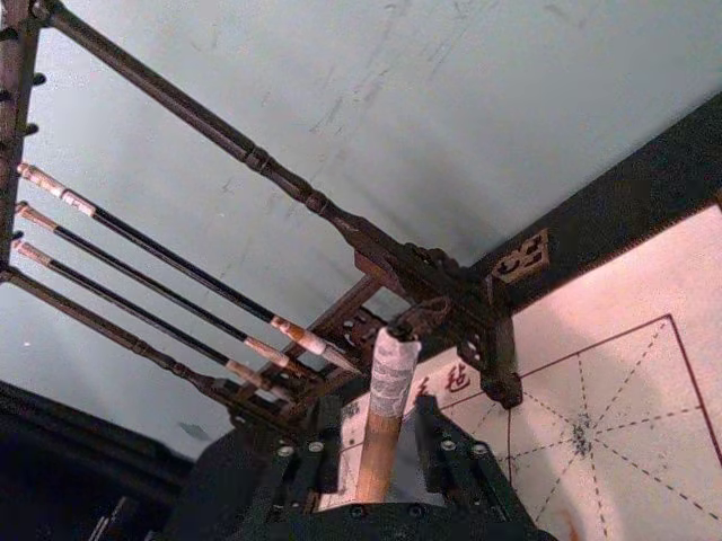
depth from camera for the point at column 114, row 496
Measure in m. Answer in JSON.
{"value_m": 0.87}
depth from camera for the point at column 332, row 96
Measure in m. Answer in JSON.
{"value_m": 0.33}
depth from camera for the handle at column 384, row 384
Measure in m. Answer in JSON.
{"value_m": 0.15}
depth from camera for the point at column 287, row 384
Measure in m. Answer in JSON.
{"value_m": 0.39}
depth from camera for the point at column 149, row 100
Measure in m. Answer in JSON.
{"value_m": 0.36}
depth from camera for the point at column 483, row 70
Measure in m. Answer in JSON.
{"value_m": 0.29}
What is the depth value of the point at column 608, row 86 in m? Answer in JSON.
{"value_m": 0.28}
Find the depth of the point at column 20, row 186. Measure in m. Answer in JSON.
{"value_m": 0.47}
